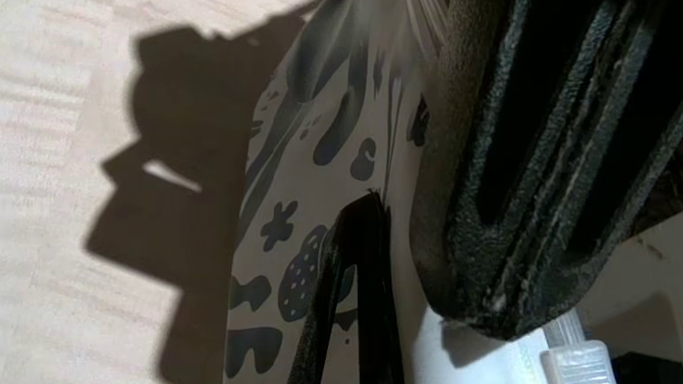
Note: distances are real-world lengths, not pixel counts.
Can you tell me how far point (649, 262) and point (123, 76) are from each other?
11.61 inches

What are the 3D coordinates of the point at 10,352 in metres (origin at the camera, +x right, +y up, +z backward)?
(-0.105, -0.051, -0.181)

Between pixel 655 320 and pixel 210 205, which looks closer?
pixel 210 205

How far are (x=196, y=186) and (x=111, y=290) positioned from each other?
0.055 meters

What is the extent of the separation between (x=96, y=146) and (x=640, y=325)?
31.7 centimetres

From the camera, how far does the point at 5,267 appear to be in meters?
0.193

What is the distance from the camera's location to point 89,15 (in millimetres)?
258

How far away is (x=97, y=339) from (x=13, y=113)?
0.304ft

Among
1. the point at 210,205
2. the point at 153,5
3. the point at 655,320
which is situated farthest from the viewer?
the point at 655,320

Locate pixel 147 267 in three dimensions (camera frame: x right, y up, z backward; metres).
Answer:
(-0.071, -0.028, -0.214)

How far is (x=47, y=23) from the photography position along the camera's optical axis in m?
0.247

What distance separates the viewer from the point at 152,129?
0.799 ft

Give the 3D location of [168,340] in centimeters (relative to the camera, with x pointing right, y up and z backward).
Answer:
(-6.1, -5.2, -20.4)

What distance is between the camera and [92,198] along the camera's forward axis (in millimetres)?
218

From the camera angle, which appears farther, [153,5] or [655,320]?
[655,320]

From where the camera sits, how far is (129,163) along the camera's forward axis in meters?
0.232

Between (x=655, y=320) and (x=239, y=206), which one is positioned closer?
(x=239, y=206)

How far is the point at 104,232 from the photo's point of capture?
0.702 ft

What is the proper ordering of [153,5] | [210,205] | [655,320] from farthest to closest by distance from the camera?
[655,320] > [153,5] > [210,205]

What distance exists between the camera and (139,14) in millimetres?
270

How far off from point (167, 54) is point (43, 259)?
109 millimetres

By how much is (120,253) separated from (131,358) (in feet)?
0.128

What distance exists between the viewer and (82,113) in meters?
0.234
